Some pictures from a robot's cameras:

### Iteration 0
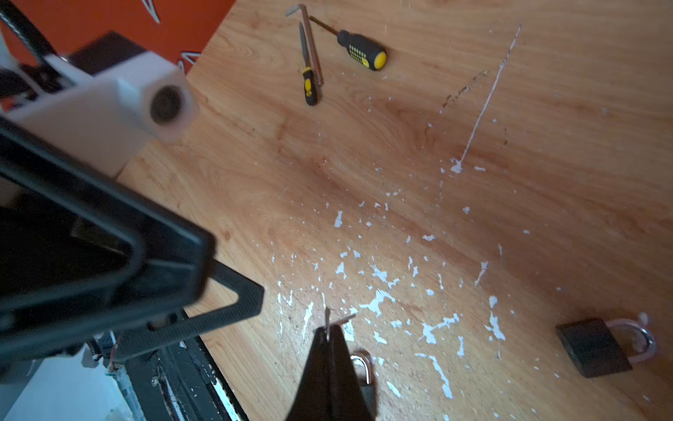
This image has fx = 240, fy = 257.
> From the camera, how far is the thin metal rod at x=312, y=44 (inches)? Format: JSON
{"estimate_in": 15.1}
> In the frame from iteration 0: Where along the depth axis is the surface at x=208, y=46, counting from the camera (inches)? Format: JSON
{"estimate_in": 20.2}

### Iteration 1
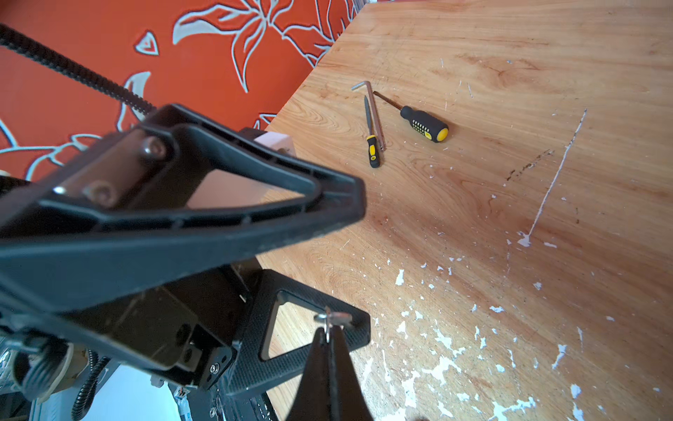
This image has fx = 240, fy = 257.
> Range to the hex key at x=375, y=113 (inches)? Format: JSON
{"estimate_in": 17.5}

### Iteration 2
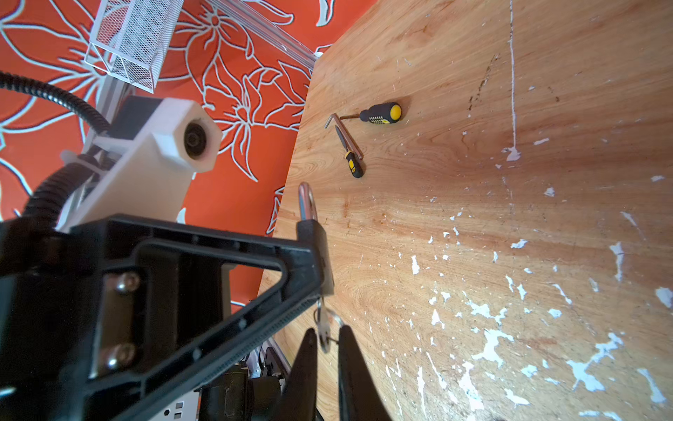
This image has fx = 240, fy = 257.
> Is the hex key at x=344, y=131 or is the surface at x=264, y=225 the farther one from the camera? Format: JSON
{"estimate": "surface at x=264, y=225"}
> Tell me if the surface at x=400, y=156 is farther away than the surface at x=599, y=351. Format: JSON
{"estimate": true}
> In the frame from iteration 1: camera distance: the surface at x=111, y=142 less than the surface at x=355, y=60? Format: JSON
{"estimate": true}
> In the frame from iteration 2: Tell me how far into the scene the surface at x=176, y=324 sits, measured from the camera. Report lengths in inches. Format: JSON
{"estimate_in": 3.5}

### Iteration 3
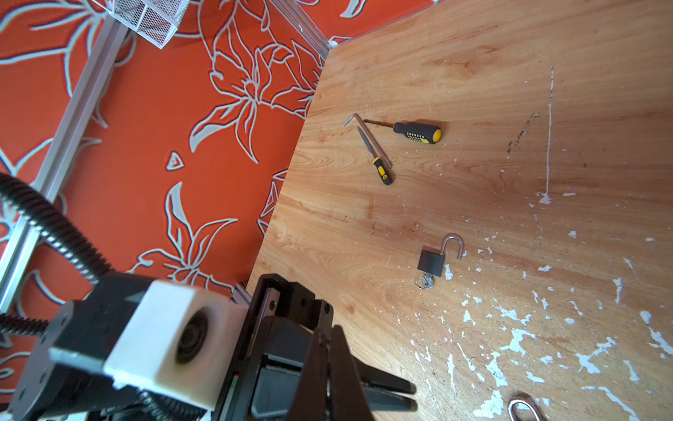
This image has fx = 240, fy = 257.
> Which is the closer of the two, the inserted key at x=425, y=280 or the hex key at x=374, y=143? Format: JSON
{"estimate": "inserted key"}
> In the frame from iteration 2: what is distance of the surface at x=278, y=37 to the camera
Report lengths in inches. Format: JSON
{"estimate_in": 27.7}
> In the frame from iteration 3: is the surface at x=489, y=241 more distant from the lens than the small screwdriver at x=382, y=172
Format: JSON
{"estimate": false}

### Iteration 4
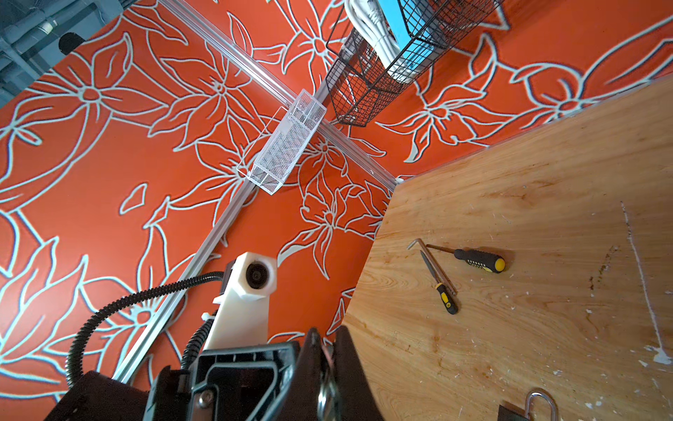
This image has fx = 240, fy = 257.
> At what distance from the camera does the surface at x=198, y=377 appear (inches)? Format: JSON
{"estimate_in": 5.1}
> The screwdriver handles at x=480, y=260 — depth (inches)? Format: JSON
{"estimate_in": 15.4}
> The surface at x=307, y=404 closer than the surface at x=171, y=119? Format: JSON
{"estimate": true}
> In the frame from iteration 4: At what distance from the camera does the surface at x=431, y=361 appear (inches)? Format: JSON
{"estimate_in": 15.7}
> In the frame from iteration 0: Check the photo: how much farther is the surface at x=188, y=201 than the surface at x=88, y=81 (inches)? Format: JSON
{"estimate_in": 11.7}
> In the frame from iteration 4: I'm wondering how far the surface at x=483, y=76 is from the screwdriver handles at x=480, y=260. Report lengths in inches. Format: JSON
{"estimate_in": 13.6}
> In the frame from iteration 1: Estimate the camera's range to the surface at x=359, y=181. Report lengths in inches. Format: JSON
{"estimate_in": 2.8}
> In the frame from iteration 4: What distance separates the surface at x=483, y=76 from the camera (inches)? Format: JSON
{"estimate_in": 18.7}
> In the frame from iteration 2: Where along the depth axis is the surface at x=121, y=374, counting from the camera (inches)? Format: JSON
{"estimate_in": 2.7}
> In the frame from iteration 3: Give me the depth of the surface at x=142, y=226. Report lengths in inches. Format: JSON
{"estimate_in": 20.7}
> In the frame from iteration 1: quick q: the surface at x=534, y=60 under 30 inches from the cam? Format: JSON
{"estimate": true}
